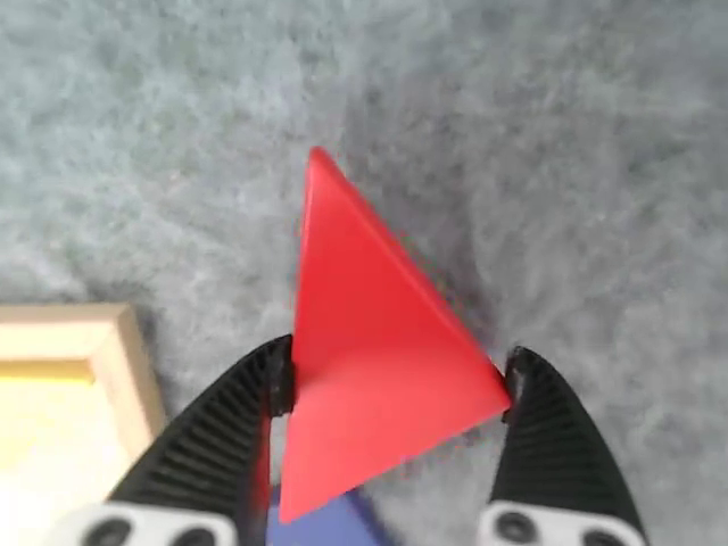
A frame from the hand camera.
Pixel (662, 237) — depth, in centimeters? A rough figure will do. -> Roughly 12 centimeters from the viewpoint.
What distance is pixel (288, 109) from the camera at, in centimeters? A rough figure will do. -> Roughly 11 centimeters from the viewpoint.
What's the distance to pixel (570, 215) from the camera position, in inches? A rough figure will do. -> Estimated at 5 inches.
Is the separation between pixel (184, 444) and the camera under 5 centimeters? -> no
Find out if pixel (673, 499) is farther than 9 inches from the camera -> no
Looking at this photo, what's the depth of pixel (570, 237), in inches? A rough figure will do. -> 5 inches, roughly.
